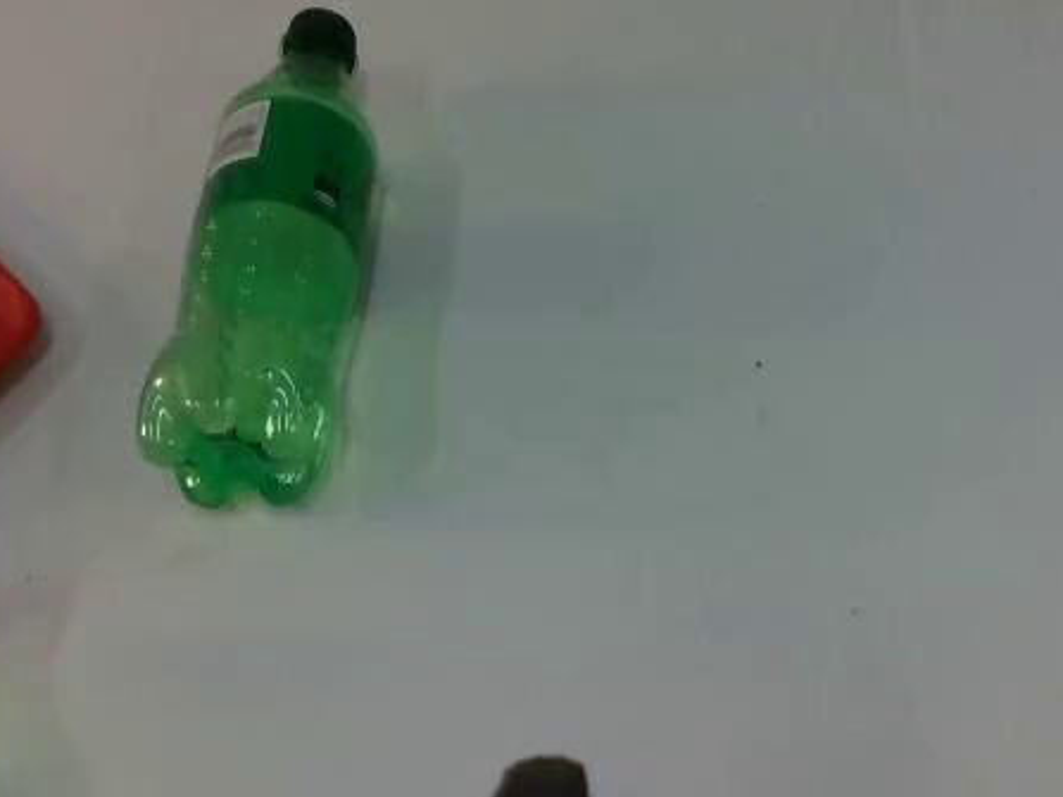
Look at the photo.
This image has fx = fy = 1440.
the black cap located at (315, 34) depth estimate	599 mm.
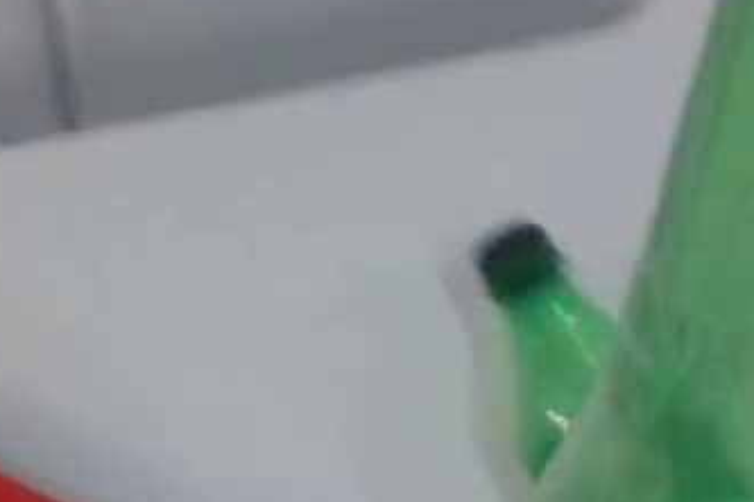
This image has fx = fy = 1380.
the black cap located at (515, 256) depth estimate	485 mm.
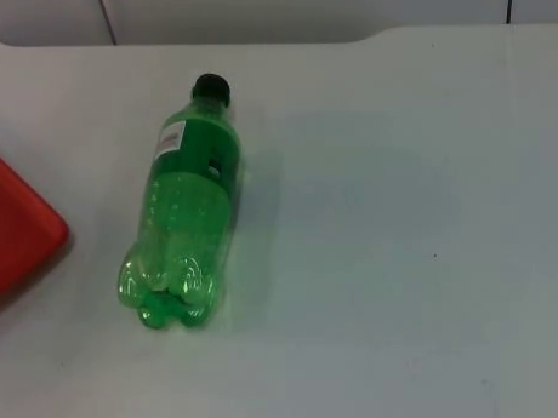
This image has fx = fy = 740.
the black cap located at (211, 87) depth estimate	598 mm.
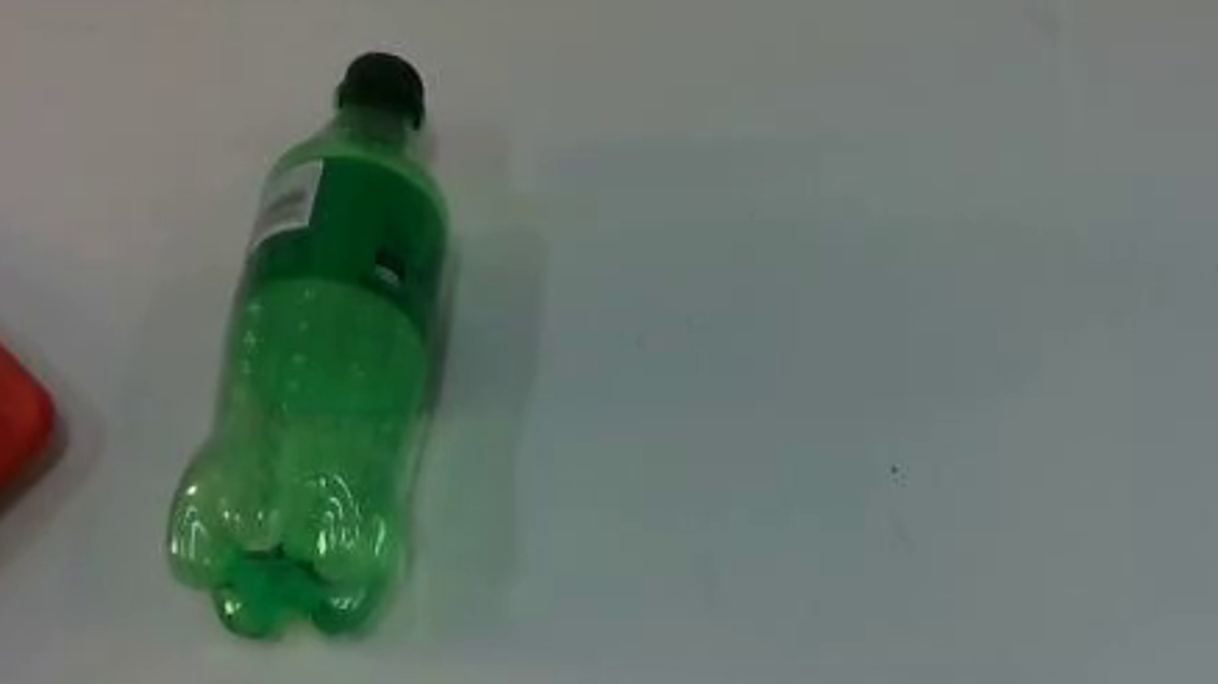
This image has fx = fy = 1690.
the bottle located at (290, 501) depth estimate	469 mm.
